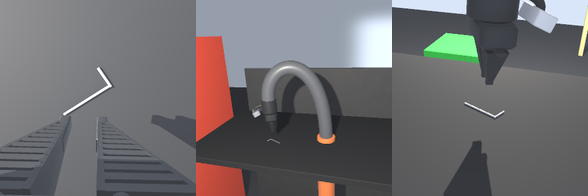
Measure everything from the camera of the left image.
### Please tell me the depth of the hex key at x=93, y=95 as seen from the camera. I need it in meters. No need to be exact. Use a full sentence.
From the lens, the hex key at x=93, y=95 is about 0.16 meters away.

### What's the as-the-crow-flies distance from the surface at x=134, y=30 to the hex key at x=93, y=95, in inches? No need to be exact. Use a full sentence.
In the real scene, the surface at x=134, y=30 and the hex key at x=93, y=95 are separated by 3 inches, point to point.

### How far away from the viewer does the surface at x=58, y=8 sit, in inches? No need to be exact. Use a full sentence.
The distance from the camera to the surface at x=58, y=8 is 5 inches.

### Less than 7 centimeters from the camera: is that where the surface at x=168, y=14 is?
Nope.

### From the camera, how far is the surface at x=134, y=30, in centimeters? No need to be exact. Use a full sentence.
The depth of the surface at x=134, y=30 is 13 centimeters.

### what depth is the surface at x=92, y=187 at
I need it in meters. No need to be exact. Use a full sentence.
In camera coordinates, the surface at x=92, y=187 has a depth of 0.23 meters.

